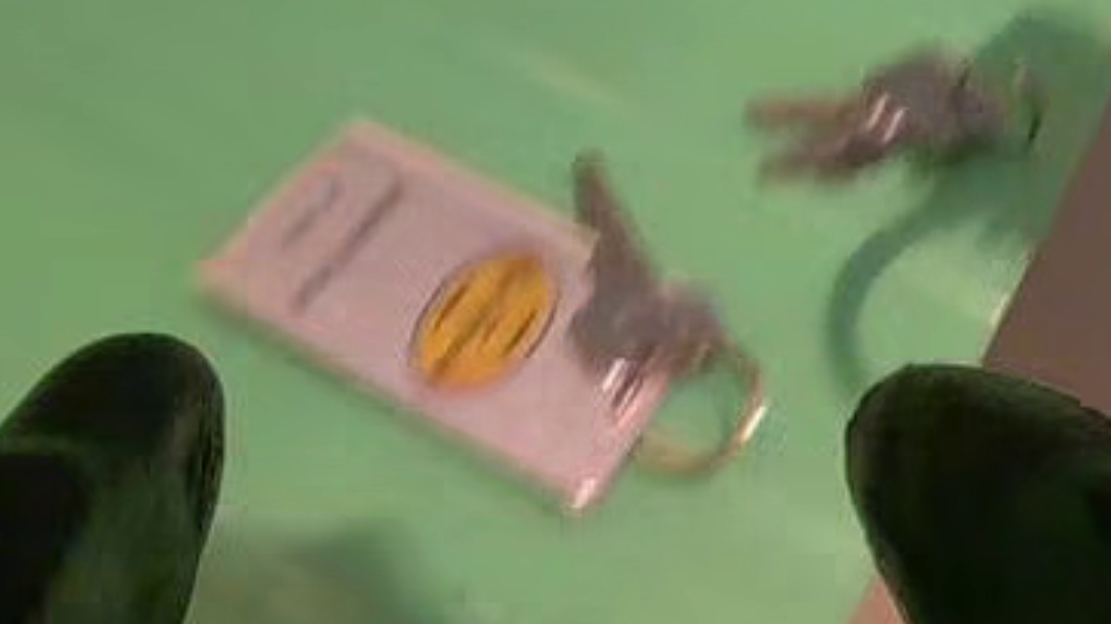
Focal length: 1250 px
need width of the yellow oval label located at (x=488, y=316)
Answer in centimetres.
2.0 centimetres.
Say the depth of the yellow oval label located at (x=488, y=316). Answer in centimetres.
22.3 centimetres.
